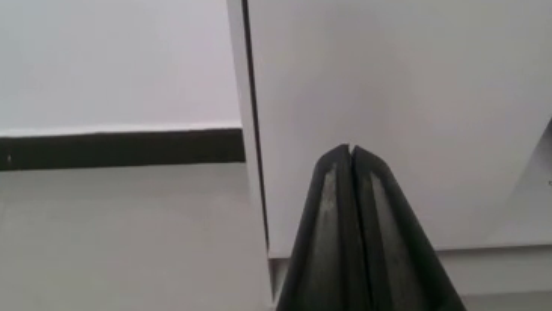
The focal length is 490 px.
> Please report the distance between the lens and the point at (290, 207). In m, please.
Its depth is about 0.413 m.
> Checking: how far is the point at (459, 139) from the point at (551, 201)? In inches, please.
Somewhere around 8.0 in.
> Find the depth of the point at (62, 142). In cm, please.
Estimated at 66.0 cm.
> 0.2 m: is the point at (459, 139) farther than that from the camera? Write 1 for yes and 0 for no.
1
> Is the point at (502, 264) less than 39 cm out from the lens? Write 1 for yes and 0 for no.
0
